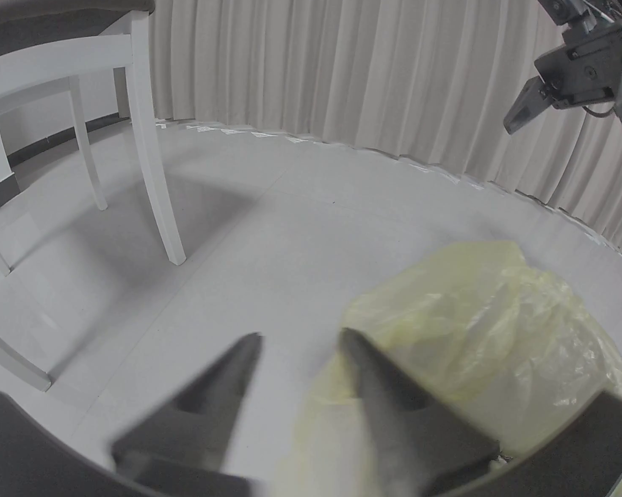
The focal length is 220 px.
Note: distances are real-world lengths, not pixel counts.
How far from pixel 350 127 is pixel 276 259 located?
0.976 meters

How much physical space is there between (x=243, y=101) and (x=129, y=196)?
0.948 metres

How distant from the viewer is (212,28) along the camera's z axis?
0.818 meters

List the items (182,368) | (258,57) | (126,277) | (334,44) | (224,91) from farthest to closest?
(224,91) > (258,57) > (334,44) > (126,277) > (182,368)

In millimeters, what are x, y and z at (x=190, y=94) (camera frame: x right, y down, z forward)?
(-797, -1018, 1103)

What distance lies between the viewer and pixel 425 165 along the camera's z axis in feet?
3.574

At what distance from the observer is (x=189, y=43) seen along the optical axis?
0.879 metres

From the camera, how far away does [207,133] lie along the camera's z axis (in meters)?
1.087

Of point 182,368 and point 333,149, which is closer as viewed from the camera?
point 182,368

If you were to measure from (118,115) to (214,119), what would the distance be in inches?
42.50

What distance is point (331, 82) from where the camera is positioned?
92.2cm

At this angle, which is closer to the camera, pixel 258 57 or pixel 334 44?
pixel 334 44

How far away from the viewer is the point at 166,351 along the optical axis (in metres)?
0.269

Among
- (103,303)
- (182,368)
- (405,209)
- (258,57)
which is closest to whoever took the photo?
(182,368)

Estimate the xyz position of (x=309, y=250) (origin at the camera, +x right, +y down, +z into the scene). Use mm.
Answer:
(-3, 5, 480)

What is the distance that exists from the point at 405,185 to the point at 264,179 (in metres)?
0.563

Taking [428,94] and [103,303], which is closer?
[103,303]

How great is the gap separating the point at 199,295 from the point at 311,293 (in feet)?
0.657

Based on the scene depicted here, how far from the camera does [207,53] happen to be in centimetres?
91.8

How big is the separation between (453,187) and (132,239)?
4.079ft

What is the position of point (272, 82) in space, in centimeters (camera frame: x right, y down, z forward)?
(-20.1, -92.3, 99.4)

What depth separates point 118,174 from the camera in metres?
0.621

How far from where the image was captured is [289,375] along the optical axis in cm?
28.6
